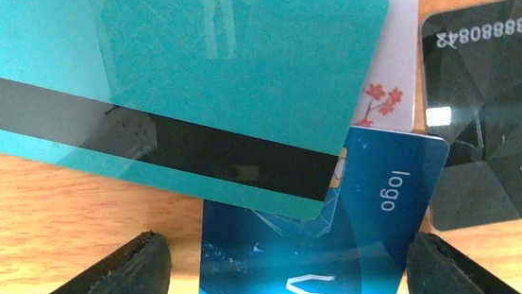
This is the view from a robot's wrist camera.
If this photo were printed on thin paper and viewed through the back against a light, would the teal card near [158, 60] appear to the right or left of the black VIP card near [508, 63]? right
To touch the teal card near [158, 60] and then the black VIP card near [508, 63], should the gripper travel to the right or left? right
